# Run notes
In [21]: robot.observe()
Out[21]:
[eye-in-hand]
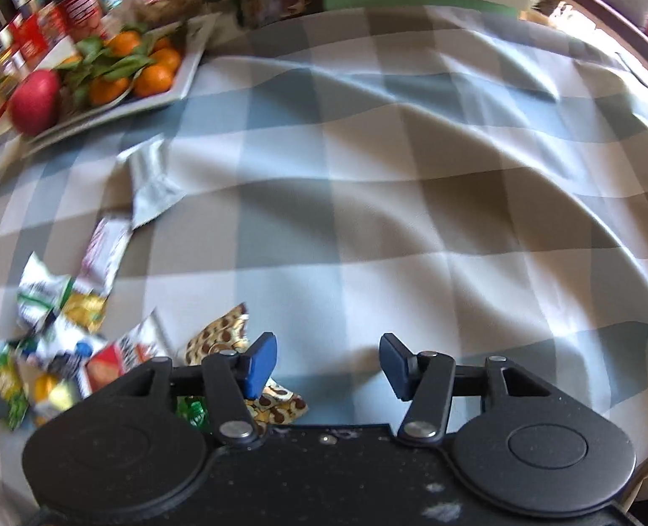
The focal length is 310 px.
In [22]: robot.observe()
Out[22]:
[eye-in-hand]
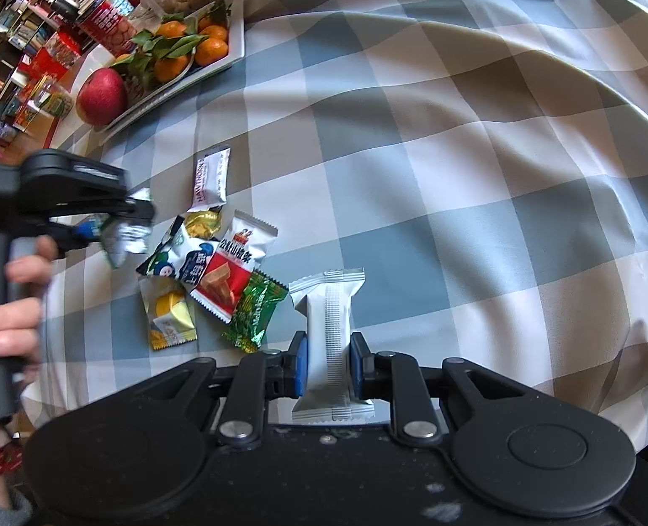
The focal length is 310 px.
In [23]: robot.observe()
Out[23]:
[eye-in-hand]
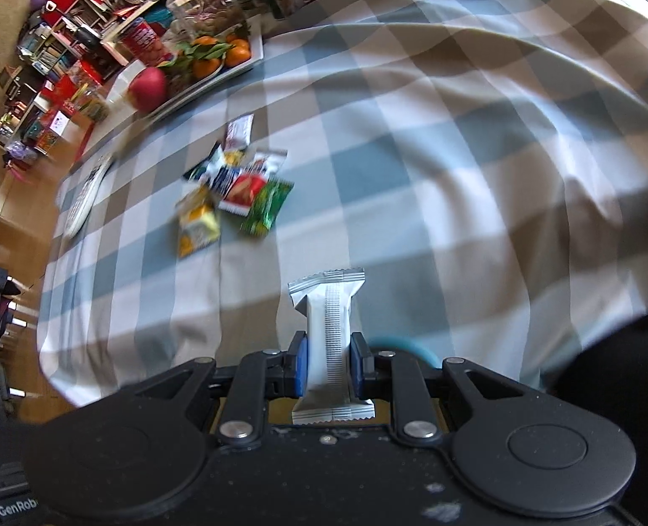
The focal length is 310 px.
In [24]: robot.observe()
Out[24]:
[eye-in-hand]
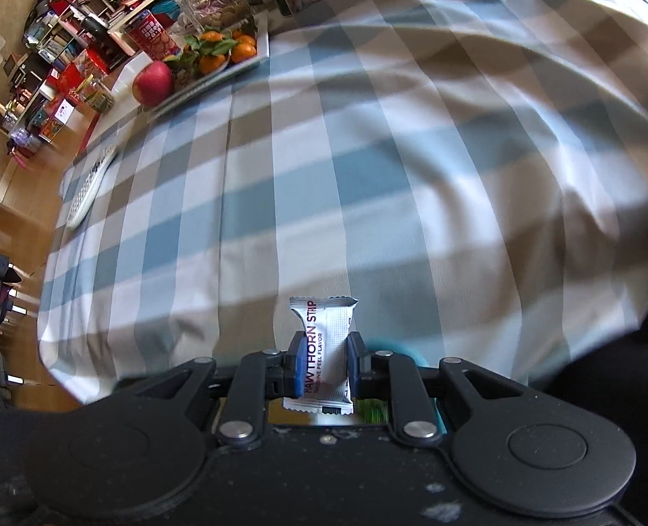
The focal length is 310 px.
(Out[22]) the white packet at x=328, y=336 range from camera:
12.7 cm
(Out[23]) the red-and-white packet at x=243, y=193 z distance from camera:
30.0 cm
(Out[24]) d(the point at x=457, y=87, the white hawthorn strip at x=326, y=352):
30.1 cm
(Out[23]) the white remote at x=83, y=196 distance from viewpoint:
43.7 cm
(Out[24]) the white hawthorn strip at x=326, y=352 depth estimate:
13.6 cm
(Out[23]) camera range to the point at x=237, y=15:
50.3 cm
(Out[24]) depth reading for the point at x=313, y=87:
34.6 cm
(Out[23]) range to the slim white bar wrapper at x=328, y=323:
13.0 cm
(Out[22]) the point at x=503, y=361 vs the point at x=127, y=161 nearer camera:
the point at x=503, y=361
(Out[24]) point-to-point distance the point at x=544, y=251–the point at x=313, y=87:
31.4 cm
